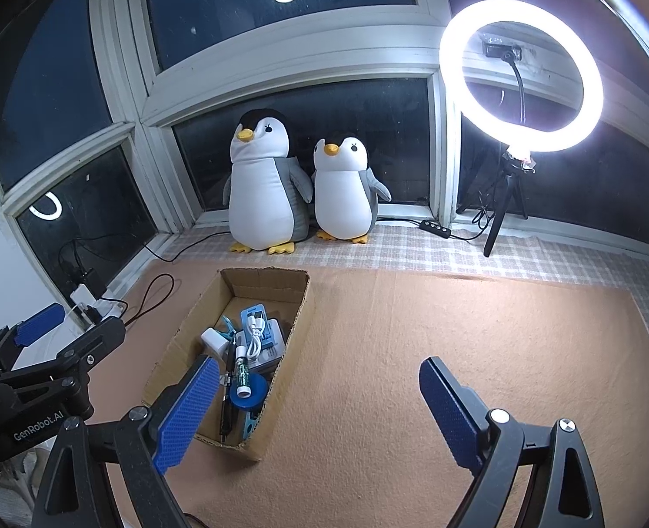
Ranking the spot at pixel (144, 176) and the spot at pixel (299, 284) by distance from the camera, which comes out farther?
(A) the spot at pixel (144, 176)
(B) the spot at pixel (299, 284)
A
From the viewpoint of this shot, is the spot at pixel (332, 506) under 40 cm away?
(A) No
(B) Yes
B
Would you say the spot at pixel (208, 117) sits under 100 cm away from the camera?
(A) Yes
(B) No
A
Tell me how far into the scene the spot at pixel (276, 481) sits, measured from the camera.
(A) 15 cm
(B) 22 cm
B
